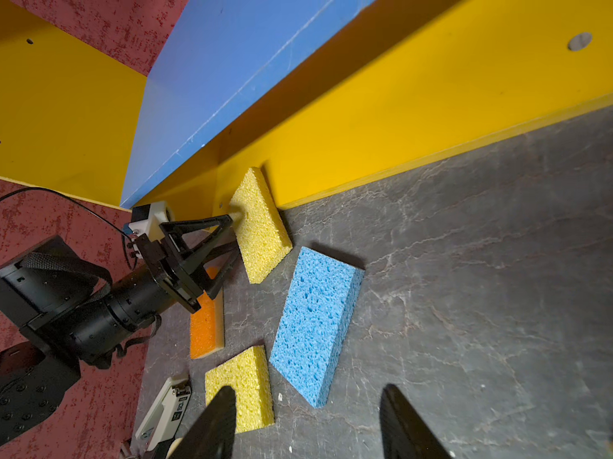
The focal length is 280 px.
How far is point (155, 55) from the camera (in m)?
0.56
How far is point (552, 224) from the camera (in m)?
0.16
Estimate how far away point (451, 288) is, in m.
0.19
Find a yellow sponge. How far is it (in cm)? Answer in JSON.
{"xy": [243, 372], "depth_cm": 32.3}
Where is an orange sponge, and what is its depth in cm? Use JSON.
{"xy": [207, 335], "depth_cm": 39.4}
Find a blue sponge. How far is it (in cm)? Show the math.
Pixel: (326, 283)
Edges: (295, 388), (333, 259)
Size in pixels = √((333 - 295)² + (388 - 259)²) = 134 px
Real size ≈ 11.9 cm
Distance = focal length · real size / size in pixels = 280 · 11.9 / 134 = 24.9 cm
